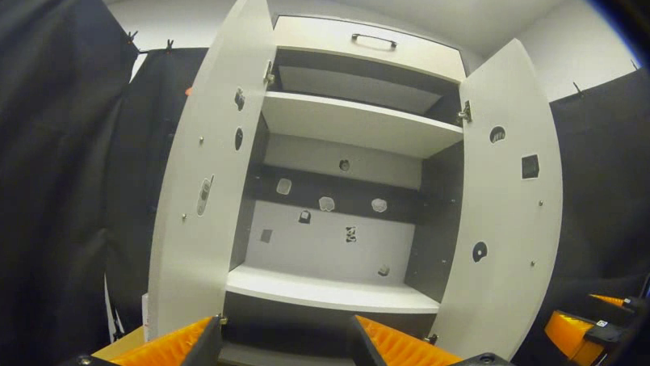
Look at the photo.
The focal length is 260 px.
Tell me how far into the scene the shelves at pixel [329, 294] sits, measured from the camera.
The depth is 502 mm.
Report the depth value at the white cabinet at pixel [337, 144].
That's 798 mm.
distance camera the surface at [354, 273]
Roughly 733 mm from the viewpoint.
What's the distance to the surface at [153, 267] from the camera position?
I'd say 191 mm.
